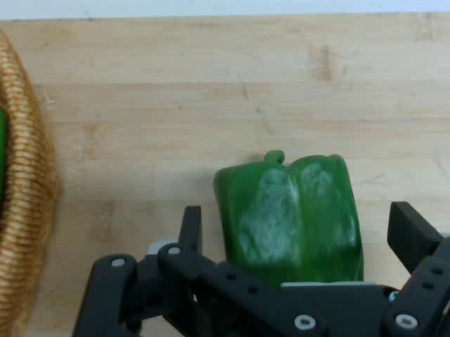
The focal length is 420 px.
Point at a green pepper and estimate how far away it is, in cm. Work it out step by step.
Pixel: (292, 218)
Edges: (222, 225), (355, 211)
Span in pixels = √((355 - 222)² + (225 - 211)²) = 134 px
Actual span ≈ 5.9 cm
Depth = focal length × actual span / span in pixels = 420 × 5.9 / 134 = 18.5 cm
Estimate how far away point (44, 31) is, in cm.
27.4
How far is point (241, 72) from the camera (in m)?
0.260
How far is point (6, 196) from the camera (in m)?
0.172
